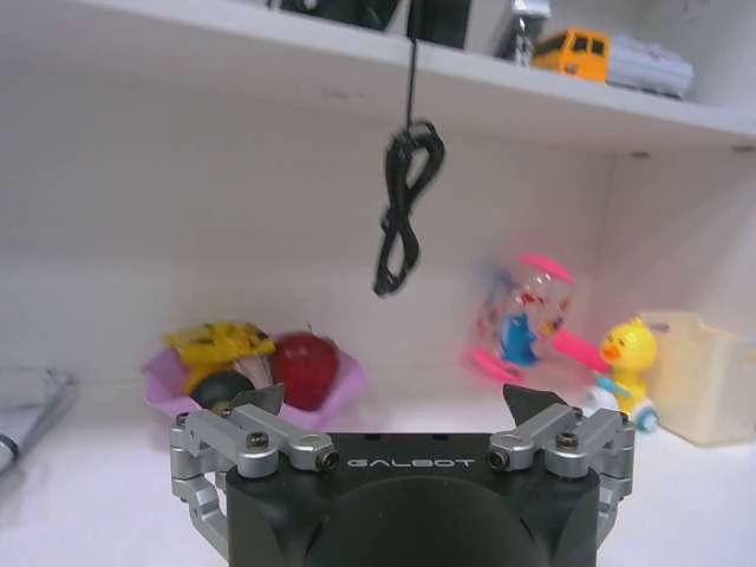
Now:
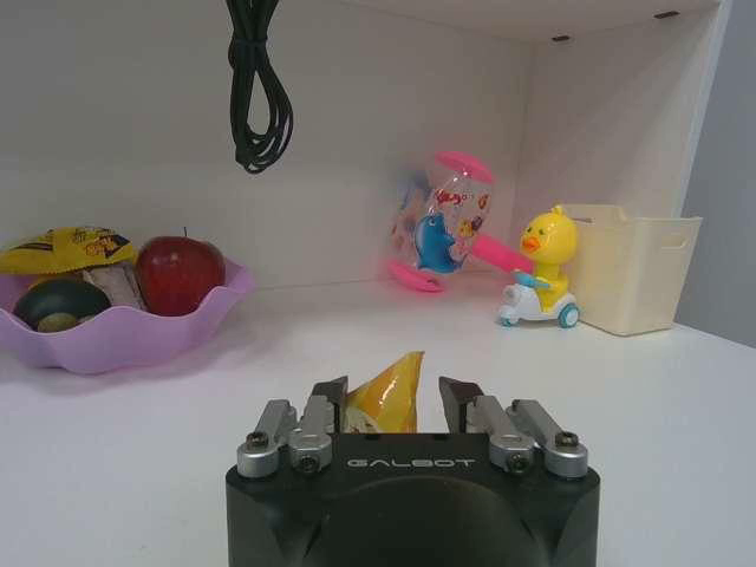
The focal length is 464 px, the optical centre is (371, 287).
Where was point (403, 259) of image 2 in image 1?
[486, 348]
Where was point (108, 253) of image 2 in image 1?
[252, 346]
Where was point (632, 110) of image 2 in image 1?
[711, 227]
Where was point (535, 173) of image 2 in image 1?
[613, 271]
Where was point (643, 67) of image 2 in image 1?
[721, 190]
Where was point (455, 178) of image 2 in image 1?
[538, 280]
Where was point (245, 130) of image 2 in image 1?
[384, 271]
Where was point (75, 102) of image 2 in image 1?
[230, 217]
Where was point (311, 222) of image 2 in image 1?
[405, 313]
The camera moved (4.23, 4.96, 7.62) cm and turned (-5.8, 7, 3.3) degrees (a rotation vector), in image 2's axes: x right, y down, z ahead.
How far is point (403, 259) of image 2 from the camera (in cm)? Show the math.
In image 1: (486, 348)
Lens distortion: small
Corrected for the turn = (486, 348) rotated by (5.8, -7, -3.3) degrees = (429, 295)
Shift in y = 295 - 259 = 36 px
Pixels from centre = 295 - 287 = 8 px
Depth = (focal length * move down - pixels from centre * move ahead) / shift = (464 * 4.96 - 8 * 7.62) / 36 = (2301.44 - 60.96) / 36 = 2240.48 / 36 = 62.2 cm
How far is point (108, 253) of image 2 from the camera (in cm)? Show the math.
In image 1: (252, 346)
Lens distortion: small
Corrected for the turn = (252, 346) rotated by (5.8, -7, -3.3) degrees = (193, 309)
Shift in x = 193 - 108 = 85 px
Pixels from centre = 193 - 371 = -178 px
Depth = (focal length * move right - pixels from centre * move ahead) / shift = (464 * 4.23 - (-178) * 7.62) / 85 = (1962.72 - (-1356.36)) / 85 = 3319.08 / 85 = 39.0 cm
